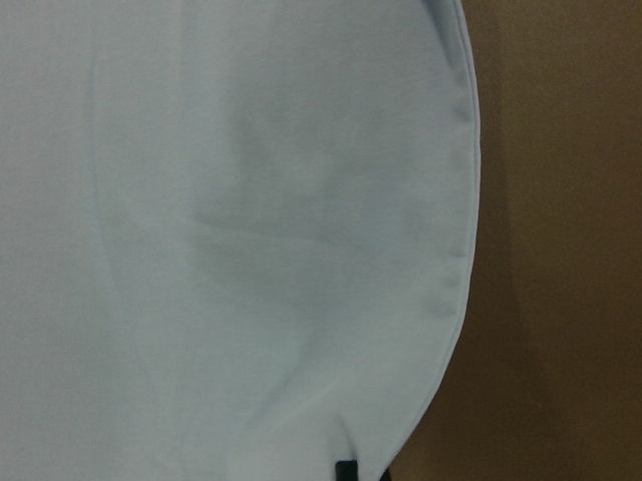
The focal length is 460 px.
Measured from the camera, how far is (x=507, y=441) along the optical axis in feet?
0.61

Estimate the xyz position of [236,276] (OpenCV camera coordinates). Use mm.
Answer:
(-41, 18, 219)

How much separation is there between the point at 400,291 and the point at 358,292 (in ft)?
0.06

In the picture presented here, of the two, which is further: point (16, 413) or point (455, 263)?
point (16, 413)

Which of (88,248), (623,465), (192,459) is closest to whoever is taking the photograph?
(623,465)

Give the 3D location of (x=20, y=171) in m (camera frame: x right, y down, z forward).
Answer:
(-0.161, -0.036, 0.247)

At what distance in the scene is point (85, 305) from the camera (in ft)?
0.77

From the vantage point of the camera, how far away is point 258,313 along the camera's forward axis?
21.6 centimetres

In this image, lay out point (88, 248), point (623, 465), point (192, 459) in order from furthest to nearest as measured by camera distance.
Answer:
point (88, 248) > point (192, 459) > point (623, 465)

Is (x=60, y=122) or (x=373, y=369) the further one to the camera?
(x=60, y=122)

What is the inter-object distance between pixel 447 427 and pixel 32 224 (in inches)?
8.93

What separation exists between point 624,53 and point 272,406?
211 mm

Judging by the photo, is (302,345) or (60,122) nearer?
(302,345)

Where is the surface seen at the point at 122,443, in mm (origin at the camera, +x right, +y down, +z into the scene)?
(-97, 99, 225)

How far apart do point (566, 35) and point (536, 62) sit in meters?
0.02

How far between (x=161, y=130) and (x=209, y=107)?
0.03m

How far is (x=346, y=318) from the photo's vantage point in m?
0.21

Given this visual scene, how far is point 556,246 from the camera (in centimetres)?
18.8

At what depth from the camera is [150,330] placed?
22.6cm

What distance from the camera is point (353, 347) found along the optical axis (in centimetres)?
20.2

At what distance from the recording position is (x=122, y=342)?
0.23 metres

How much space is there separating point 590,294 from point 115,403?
0.22m

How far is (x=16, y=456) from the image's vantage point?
23.0 centimetres
